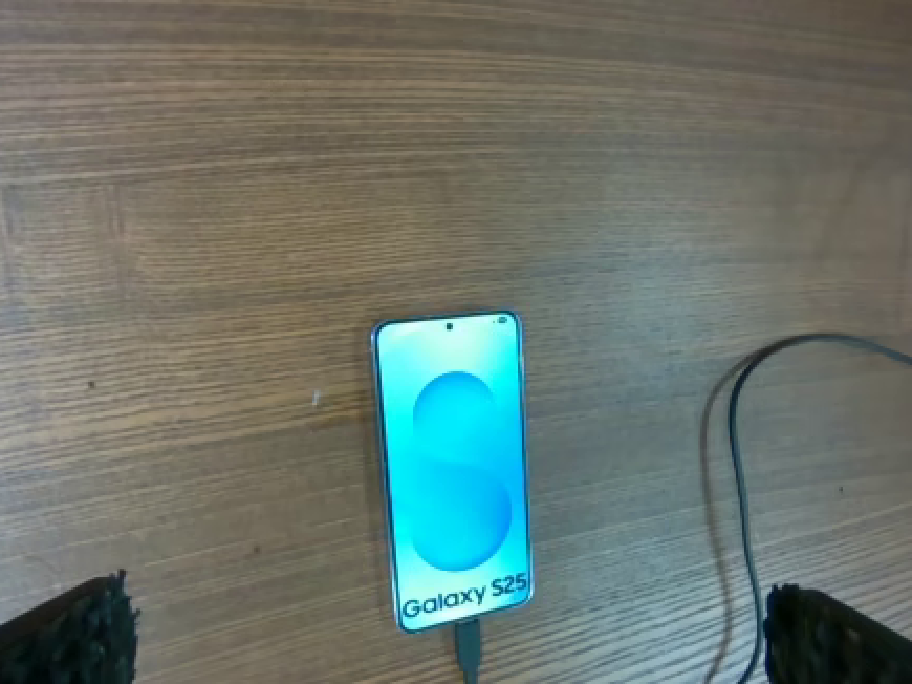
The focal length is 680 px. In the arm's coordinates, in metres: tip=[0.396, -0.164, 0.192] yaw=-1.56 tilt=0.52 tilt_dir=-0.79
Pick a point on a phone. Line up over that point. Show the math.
Phone: pixel (447, 357)
Spot straight below the gripper: (273, 412)
Gap right in the picture ≈ 0.075 m
Gap up in the picture ≈ 0.022 m
Picture right, in the arm's axes = (cos(yaw), sin(yaw)) = (cos(-1.56), sin(-1.56)) = (0.011, -1.000)
Picture up, in the arm's axes = (-sin(yaw), cos(yaw)) = (1.000, 0.011)
Move = gap right * picture right + gap up * picture up = 0.075 * (0.011, -1.000) + 0.022 * (1.000, 0.011) = (0.023, -0.075) m
Target = tip + move = (0.396, -0.164) + (0.023, -0.075) = (0.419, -0.239) m
Length of the move = sqrt(0.023^2 + (-0.075)^2) = 0.078 m
Lined up already (within 0.02 m)? 0.078 >= 0.02, so no
